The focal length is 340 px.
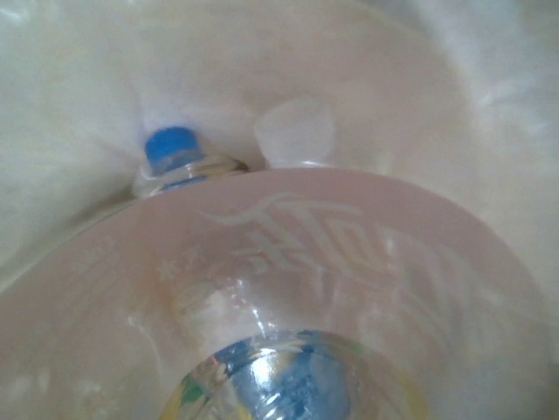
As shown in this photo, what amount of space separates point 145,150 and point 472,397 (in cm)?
12.3

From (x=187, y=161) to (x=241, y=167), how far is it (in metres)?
0.020

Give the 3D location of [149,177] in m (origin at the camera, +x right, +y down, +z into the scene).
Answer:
(-0.050, -0.013, 0.129)

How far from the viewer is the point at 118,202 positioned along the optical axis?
134 millimetres

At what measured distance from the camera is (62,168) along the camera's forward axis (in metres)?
0.121

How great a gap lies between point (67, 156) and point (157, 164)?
0.101 ft

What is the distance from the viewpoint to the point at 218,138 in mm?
128

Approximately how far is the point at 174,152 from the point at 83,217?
4.5cm

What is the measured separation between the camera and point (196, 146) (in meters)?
0.128

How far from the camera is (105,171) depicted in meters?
0.129

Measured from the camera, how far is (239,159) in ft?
0.436

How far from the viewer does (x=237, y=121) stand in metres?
0.124

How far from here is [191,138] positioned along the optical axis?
0.423ft

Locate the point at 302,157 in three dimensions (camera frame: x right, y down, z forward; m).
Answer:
(0.007, -0.018, 0.119)

